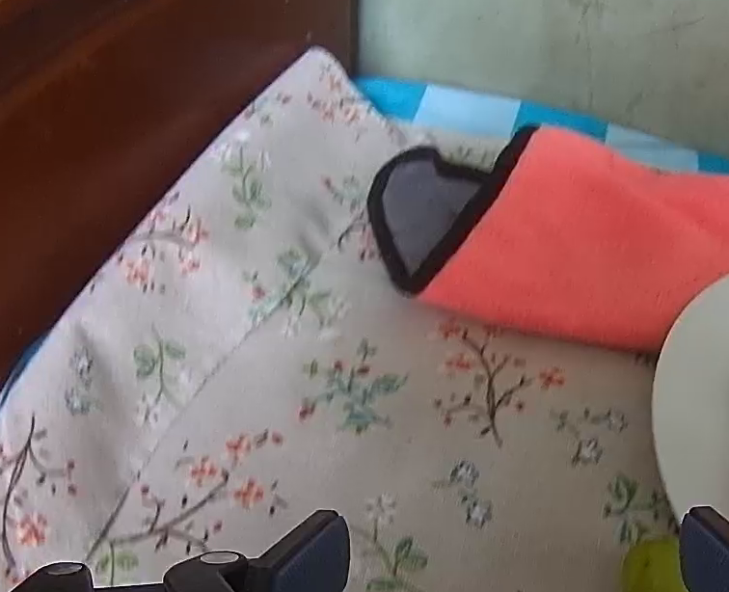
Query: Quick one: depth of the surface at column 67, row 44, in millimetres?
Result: roughly 230 mm
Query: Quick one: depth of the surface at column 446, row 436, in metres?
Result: roughly 0.252 m
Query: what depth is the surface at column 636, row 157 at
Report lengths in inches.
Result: roughly 15.3 in
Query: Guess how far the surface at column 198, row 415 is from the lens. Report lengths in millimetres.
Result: roughly 267 mm
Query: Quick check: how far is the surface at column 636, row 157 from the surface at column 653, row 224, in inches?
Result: roughly 4.4 in
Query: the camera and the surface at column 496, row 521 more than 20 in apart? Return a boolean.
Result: false
